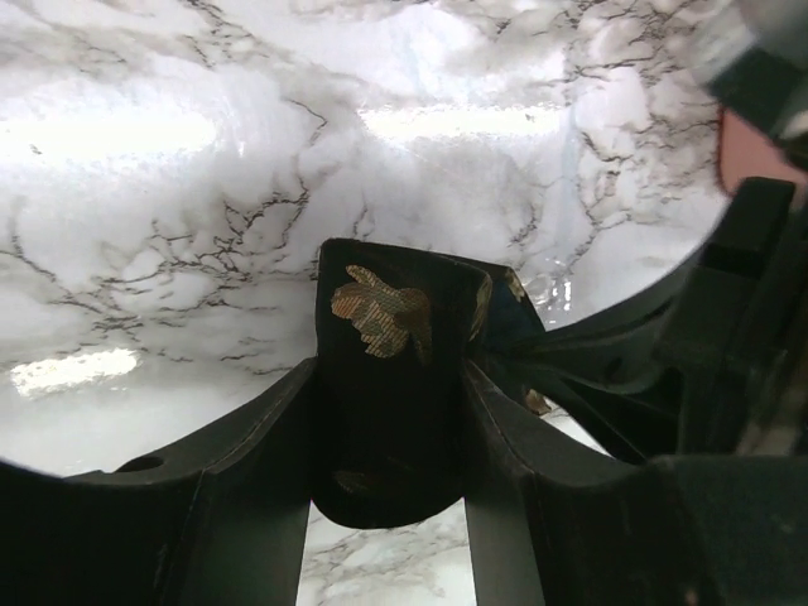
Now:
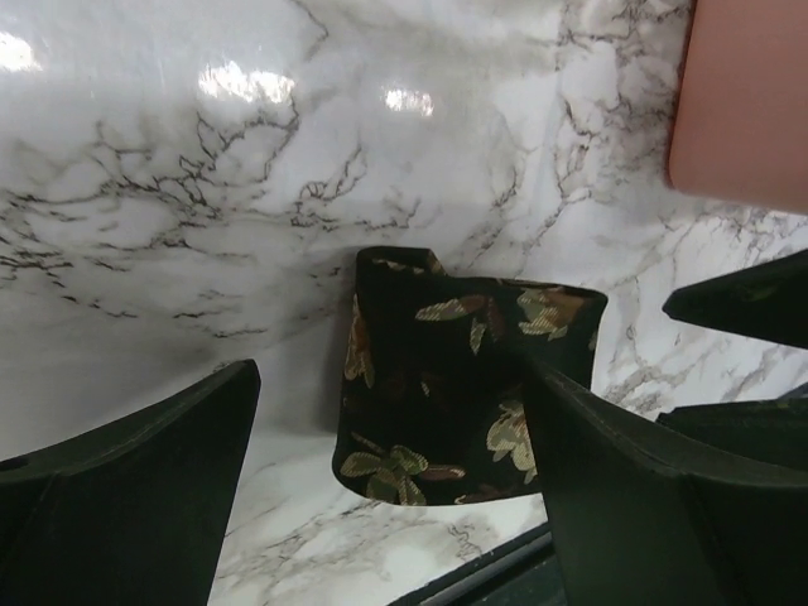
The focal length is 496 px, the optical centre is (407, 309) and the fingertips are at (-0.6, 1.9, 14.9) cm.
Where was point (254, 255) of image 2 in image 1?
[281, 307]
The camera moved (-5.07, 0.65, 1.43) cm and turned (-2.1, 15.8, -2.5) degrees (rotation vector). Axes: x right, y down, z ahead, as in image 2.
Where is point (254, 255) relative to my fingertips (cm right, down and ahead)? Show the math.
Match in image 1: (281, 307)
Lens distortion: small
With the camera's turn undone = (281, 307) rotated by (2.1, -15.8, 2.5) degrees = (120, 278)
Parallax in x = 120 - 254 = -134 px
Pixels from centre = 120 - 407 = -287 px
Depth = (focal length * move right - pixels from centre * move ahead) / parallax = (496 * (-5.07) - (-287) * 1.43) / (-134) = (-2514.72 - (-410.41)) / (-134) = -2104.31 / (-134) = 15.7 cm
Right of the camera = (x - centre x) * depth / focal length = (254 - 407) * 15.7 / 496 = -4.8 cm
Down from the camera = (y - centre y) * depth / focal length = (255 - 309) * 15.7 / 496 = -1.7 cm
Offset = (right, down, depth) - fingertips = (-4.8, -1.7, 15.7) - (-0.6, 1.9, 14.9) = (-4.2, -3.6, 0.8) cm
Between the fingers? no
